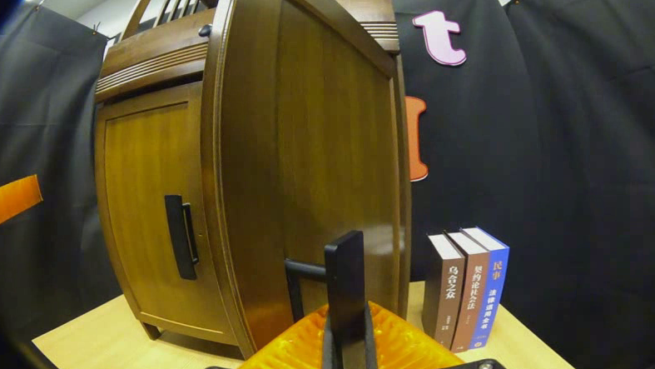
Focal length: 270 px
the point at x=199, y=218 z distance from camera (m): 0.396
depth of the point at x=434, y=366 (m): 0.069
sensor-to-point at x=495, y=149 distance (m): 0.828
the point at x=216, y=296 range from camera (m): 0.411
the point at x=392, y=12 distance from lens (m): 0.326
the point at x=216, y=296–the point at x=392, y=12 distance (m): 0.616
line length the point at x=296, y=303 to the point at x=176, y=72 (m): 0.433
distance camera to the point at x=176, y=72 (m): 0.361
